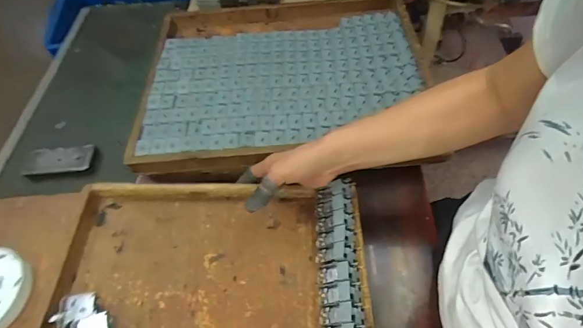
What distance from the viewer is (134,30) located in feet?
2.887

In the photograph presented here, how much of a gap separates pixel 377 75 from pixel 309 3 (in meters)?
0.244

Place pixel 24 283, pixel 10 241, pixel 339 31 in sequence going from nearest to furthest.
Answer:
1. pixel 24 283
2. pixel 10 241
3. pixel 339 31

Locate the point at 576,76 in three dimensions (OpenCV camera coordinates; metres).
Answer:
(0.187, -0.058, 0.235)

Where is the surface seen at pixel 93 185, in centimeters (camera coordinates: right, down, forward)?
(-28.1, 3.1, 51.6)

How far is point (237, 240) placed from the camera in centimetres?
51.1

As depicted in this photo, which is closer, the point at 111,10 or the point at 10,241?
the point at 10,241

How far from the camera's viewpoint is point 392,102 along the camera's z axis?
59.1cm

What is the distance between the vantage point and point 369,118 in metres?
0.442

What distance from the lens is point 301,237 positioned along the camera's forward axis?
517mm

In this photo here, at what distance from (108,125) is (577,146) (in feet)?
2.506

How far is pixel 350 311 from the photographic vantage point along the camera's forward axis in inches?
16.13

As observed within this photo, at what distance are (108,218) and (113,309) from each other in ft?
0.426

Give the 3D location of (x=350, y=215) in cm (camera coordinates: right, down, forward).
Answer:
(7.9, 6.9, 48.2)

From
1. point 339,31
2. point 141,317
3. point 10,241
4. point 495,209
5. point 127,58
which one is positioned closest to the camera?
point 495,209

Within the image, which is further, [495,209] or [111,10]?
[111,10]

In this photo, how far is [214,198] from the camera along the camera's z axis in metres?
0.546

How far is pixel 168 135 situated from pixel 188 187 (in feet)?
0.311

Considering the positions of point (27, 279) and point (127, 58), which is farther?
point (127, 58)

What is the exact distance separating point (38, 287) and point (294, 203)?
364 mm

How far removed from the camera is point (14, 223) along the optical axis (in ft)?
1.783

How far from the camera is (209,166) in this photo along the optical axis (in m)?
0.554

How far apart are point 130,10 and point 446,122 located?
803mm
